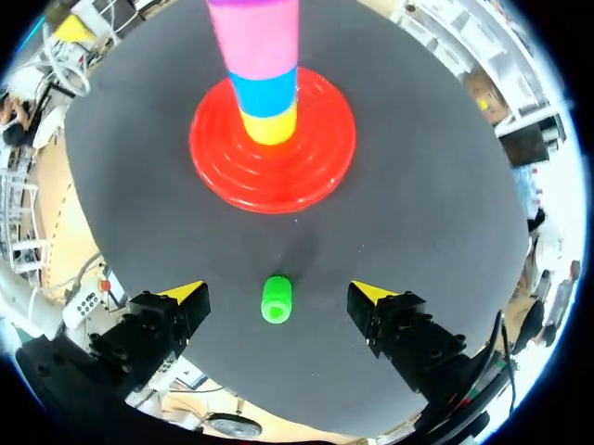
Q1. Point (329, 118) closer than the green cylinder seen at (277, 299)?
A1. No

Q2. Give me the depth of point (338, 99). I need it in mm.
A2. Around 164 millimetres

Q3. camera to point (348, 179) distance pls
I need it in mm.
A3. Around 188 millimetres

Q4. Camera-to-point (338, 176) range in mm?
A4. Around 171 millimetres

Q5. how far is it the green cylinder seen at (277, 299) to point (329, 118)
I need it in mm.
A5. Around 166 millimetres

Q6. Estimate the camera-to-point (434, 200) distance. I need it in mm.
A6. Around 183 millimetres

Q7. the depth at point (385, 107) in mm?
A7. Around 184 millimetres

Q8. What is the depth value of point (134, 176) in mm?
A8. Around 192 millimetres

